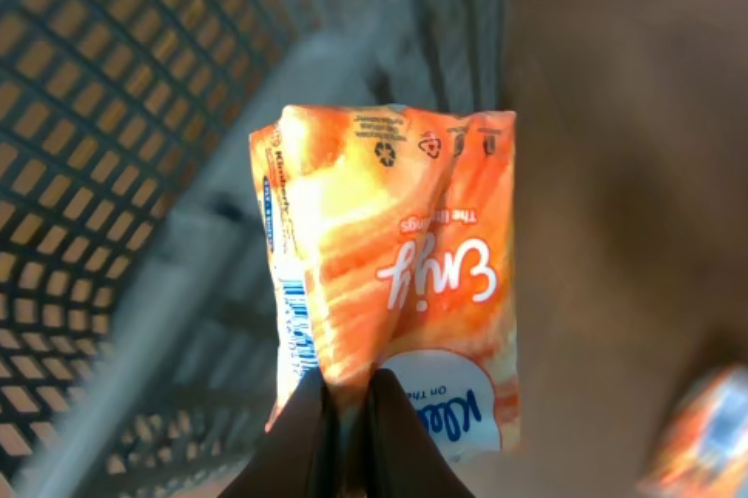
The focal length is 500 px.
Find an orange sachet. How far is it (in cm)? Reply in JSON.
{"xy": [384, 179], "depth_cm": 8.7}
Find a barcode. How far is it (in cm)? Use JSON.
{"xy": [295, 292], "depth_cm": 9.1}
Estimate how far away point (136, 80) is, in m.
0.40
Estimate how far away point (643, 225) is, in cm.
35.6
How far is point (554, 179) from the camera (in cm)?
39.2
